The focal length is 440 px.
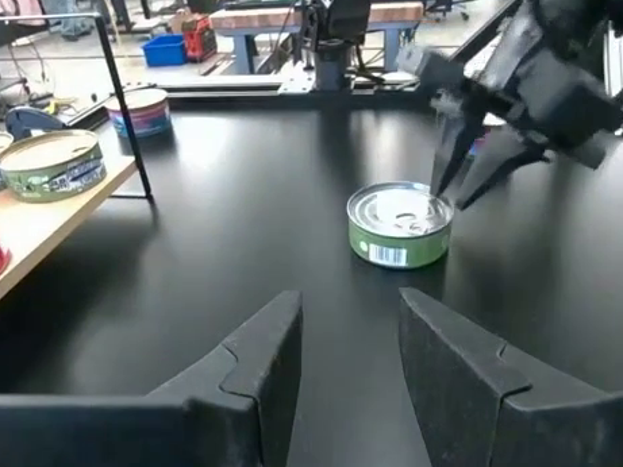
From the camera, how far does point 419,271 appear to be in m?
0.35

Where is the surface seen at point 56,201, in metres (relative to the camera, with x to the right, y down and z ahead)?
(-0.230, -0.029, 0.395)

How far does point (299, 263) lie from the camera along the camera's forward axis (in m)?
0.37

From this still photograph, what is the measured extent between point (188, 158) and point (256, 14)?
1.36m

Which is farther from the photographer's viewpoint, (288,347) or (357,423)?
(357,423)

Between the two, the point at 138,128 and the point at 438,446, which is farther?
the point at 138,128

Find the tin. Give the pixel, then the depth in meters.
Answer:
[400, 224], 0.353 meters

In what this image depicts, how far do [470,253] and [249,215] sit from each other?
0.21 metres

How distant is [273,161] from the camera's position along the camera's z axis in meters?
0.54

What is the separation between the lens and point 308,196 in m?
0.47

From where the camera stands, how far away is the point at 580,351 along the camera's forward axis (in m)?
0.27

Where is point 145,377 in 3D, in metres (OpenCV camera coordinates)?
(-0.105, 0.091, 0.277)

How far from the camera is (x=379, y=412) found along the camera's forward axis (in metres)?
0.25

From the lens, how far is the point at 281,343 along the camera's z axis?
0.07 metres

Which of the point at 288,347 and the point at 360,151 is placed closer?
the point at 288,347

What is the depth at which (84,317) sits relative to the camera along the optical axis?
1.077 feet

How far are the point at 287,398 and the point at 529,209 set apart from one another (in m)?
0.40

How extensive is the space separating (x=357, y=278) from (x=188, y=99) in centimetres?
53.9
